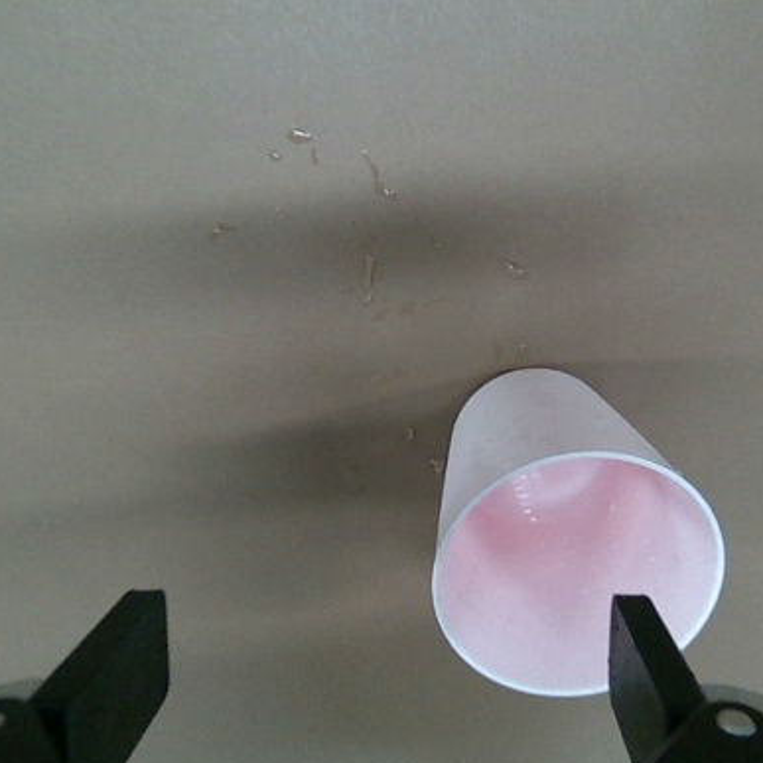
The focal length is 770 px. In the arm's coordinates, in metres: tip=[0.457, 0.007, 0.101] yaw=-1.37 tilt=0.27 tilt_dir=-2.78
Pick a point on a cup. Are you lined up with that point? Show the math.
Cup: pixel (562, 517)
Spot straight below the gripper: (394, 400)
Offset right in the picture: about 0.056 m
Offset up in the picture: about -0.041 m
Picture right, in the arm's axes = (cos(yaw), sin(yaw)) = (cos(-1.37), sin(-1.37)) = (0.199, -0.980)
Picture up, in the arm's axes = (-sin(yaw), cos(yaw)) = (0.980, 0.199)
Move = offset right * picture right + offset up * picture up = 0.056 * (0.199, -0.980) + (-0.041) * (0.980, 0.199) = (-0.029, -0.063) m
New position = tip + move = (0.457, 0.007) + (-0.029, -0.063) = (0.428, -0.056) m
Length of the move = sqrt((-0.029)^2 + (-0.063)^2) = 0.069 m
Lined up (within 0.02 m)? 0.069 >= 0.02, so no
